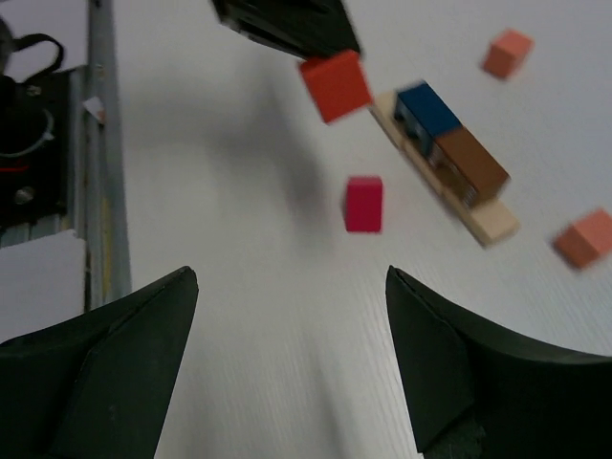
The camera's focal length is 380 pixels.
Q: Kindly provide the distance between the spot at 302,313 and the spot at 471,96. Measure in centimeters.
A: ~28.4 cm.
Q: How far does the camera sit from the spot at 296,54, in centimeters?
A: ~24.4 cm.
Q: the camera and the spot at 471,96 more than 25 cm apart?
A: Yes.
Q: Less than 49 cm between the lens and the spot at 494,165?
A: Yes.
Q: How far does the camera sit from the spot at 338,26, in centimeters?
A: ~22.5 cm.
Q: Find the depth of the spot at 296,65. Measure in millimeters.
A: ~431 mm.
